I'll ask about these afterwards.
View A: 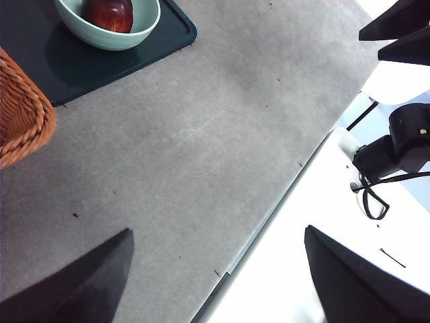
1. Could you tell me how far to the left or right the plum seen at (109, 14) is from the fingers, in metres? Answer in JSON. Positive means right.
{"right_m": -0.128}
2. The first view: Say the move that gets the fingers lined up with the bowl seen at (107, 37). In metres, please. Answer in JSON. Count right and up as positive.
{"right_m": -0.124, "up_m": 0.081}
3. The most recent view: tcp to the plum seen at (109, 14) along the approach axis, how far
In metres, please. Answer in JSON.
{"estimate_m": 0.283}
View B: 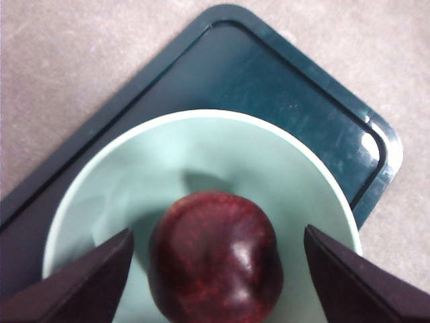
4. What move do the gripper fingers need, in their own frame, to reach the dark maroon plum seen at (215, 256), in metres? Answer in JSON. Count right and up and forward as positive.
{"right_m": -0.003, "up_m": -0.002, "forward_m": -0.010}
